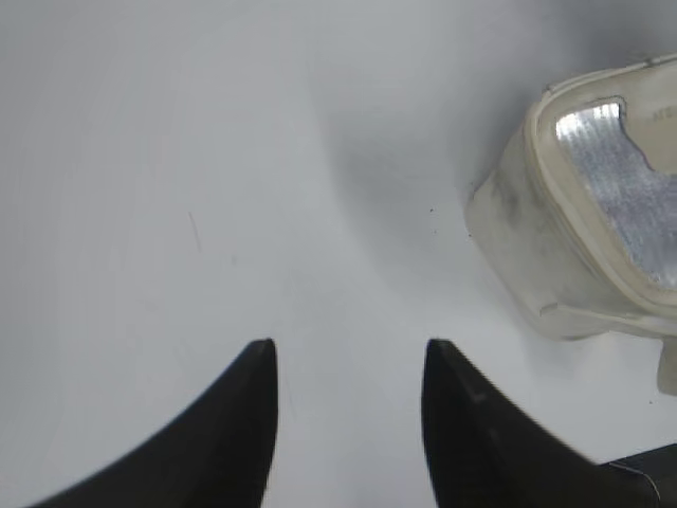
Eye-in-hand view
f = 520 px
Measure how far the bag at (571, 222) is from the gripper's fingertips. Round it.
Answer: 0.20 meters.
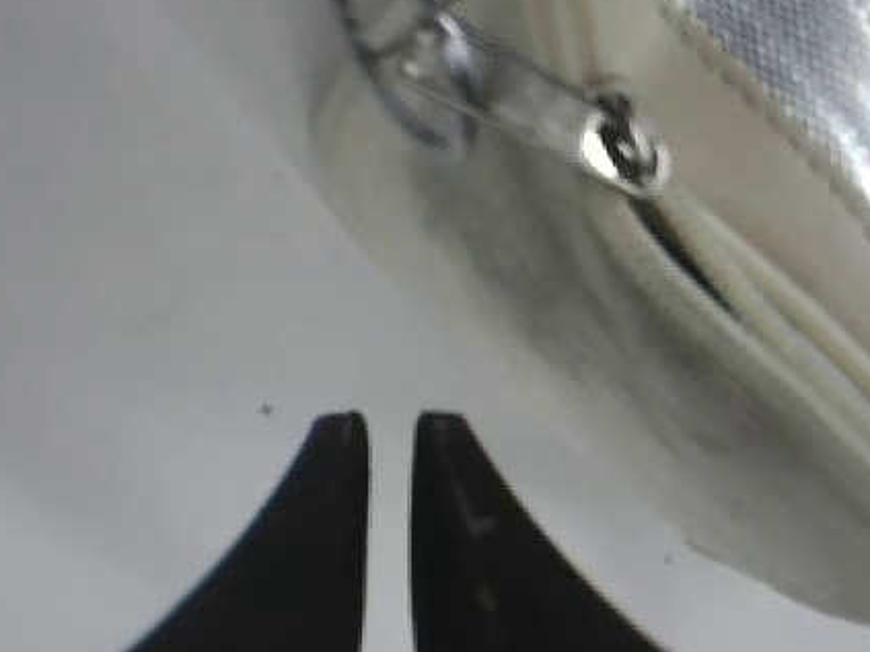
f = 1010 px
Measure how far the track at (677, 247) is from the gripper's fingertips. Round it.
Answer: 0.05 meters.
